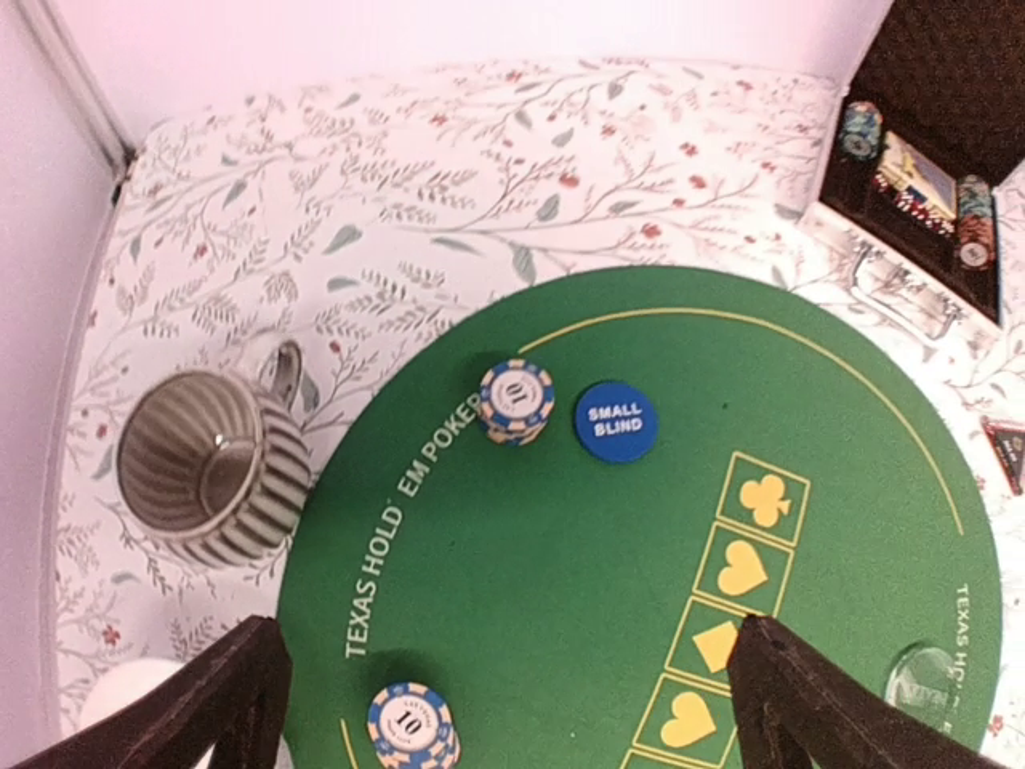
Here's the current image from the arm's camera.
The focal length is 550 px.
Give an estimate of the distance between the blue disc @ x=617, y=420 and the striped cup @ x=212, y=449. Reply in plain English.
It's about 235 mm.

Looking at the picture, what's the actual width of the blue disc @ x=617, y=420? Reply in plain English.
Close to 49 mm.

